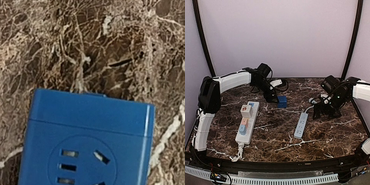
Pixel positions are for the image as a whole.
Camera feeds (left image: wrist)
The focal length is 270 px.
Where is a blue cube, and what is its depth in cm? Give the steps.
Location: (85, 157)
Edges: (23, 148), (148, 167)
Apparent size = √((148 - 23)² + (167 - 148)²) = 126 px
True size ≈ 5.8 cm
Distance = focal length × true size / apparent size = 270 × 5.8 / 126 = 12.4 cm
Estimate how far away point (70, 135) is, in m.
0.120
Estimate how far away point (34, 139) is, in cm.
12.1
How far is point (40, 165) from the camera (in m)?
0.118
